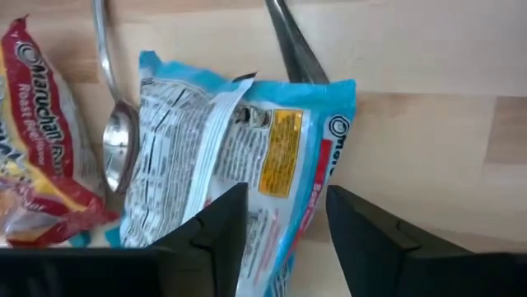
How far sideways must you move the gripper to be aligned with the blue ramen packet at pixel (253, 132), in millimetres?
16 mm left
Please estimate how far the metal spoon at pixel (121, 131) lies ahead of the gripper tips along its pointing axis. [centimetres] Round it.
about 8 cm
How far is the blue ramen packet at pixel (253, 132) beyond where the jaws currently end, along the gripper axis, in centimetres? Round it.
about 3 cm
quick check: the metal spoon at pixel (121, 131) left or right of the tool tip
left
